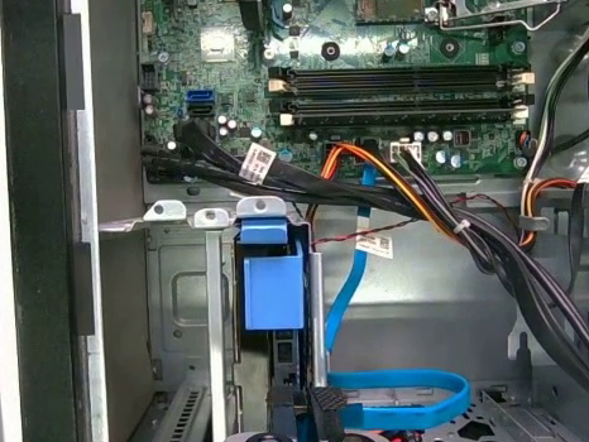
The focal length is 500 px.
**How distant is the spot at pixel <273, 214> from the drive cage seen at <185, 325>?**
Approximately 18.3cm.

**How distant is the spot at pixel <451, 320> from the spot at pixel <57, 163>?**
Approximately 27.6cm.

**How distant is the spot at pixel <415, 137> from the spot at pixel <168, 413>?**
Approximately 22.0cm.

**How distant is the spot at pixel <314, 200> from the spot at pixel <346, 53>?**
Approximately 11.2cm.

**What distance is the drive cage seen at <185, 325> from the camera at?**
Approximately 33.2cm.

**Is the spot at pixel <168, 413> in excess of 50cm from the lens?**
No.

